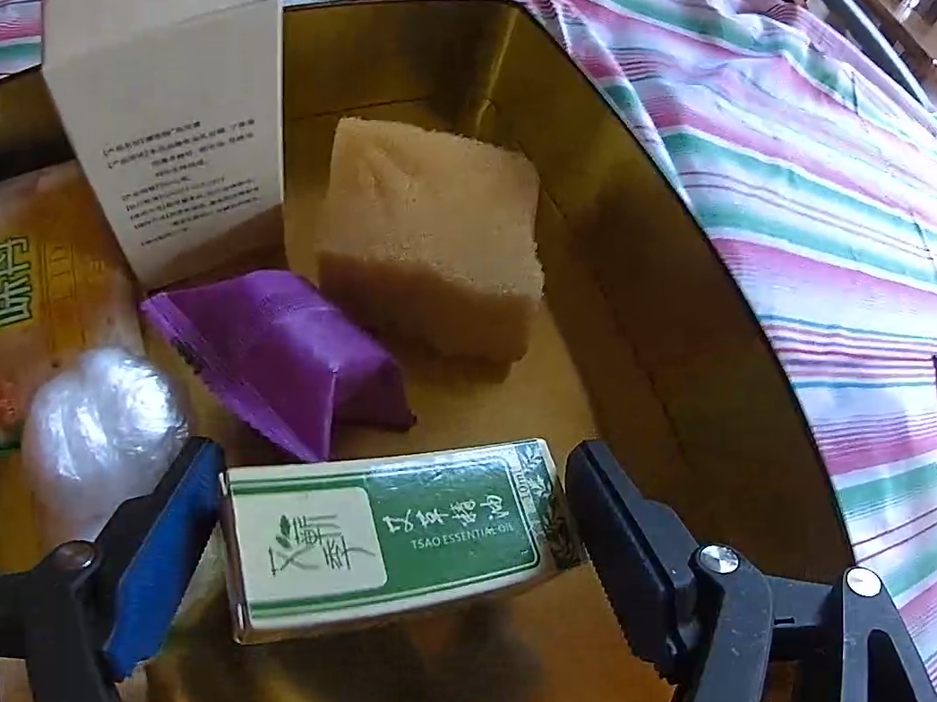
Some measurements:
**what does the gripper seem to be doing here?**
picking up a small box from a bin

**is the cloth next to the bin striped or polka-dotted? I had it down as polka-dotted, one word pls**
Striped

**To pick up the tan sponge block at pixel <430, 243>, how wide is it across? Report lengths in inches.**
2.5 inches

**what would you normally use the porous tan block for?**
It looks like a sponge, normally used for wiping or washing things.

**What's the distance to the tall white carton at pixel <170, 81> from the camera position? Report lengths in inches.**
4.0 inches

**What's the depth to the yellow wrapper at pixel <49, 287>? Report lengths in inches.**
5.5 inches

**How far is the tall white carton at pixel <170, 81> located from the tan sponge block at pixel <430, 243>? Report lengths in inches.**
3.0 inches

